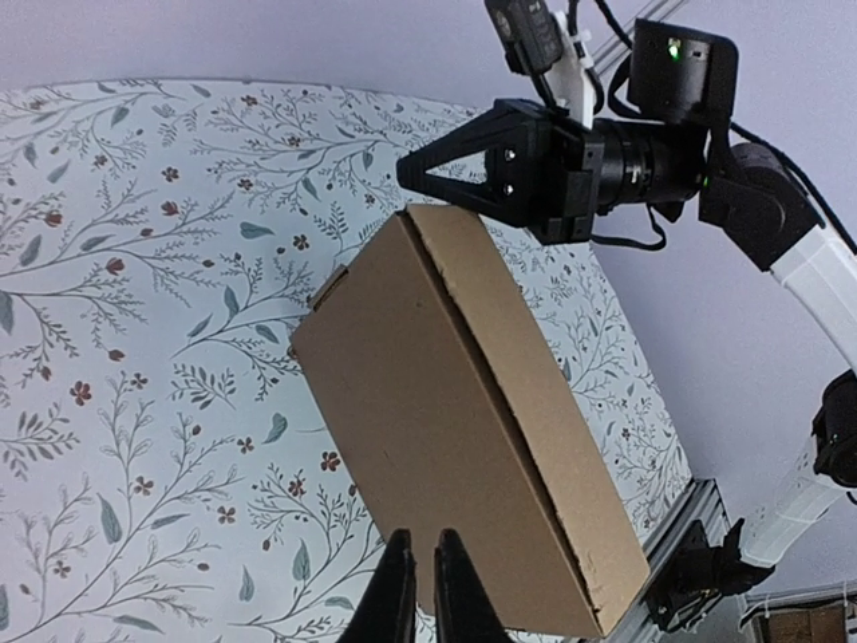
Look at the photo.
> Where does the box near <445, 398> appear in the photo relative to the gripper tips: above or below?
Above.
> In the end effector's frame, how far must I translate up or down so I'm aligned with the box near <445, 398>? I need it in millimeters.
Down: 56 mm.
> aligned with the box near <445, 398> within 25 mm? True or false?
False.
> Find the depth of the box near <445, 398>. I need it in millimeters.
242 mm.
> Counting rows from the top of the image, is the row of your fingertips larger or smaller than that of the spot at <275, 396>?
Larger.
